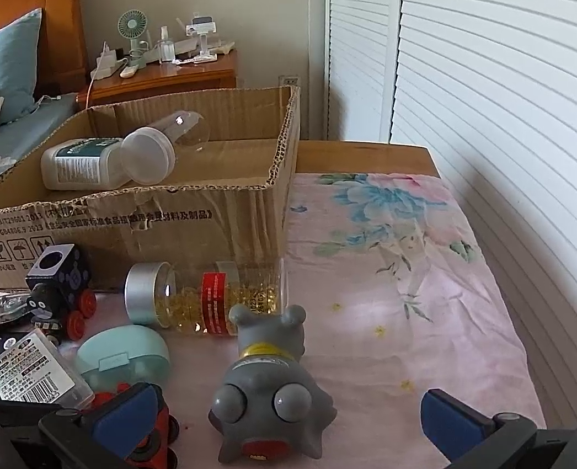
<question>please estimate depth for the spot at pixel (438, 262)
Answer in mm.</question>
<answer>284</answer>
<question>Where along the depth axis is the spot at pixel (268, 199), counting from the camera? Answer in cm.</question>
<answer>23.0</answer>
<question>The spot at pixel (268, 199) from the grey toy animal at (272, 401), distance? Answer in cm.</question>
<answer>11.2</answer>
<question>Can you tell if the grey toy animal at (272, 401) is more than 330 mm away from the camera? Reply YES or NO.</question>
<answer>NO.</answer>
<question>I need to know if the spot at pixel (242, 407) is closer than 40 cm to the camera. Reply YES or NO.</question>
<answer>YES.</answer>
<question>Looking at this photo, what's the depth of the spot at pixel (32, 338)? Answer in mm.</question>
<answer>213</answer>
